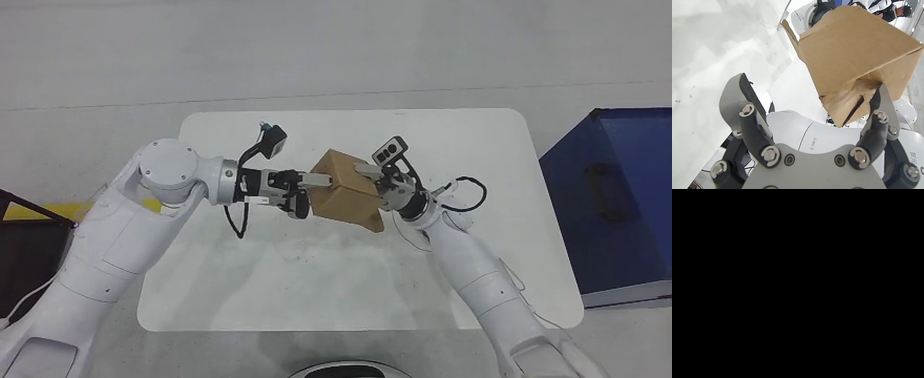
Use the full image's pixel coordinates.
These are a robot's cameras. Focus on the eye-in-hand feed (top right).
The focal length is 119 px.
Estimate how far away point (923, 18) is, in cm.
535.6
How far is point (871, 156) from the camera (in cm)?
6.0
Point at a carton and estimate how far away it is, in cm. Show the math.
Location: (858, 55)
Edge pixels: (810, 75), (901, 30)
Apparent span = √((901 − 810)² + (75 − 30)²) = 102 px
Actual span ≈ 8.0 cm
Depth = focal length × actual span / apparent span = 119 × 8.0 / 102 = 9.3 cm
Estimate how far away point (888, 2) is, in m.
1.922
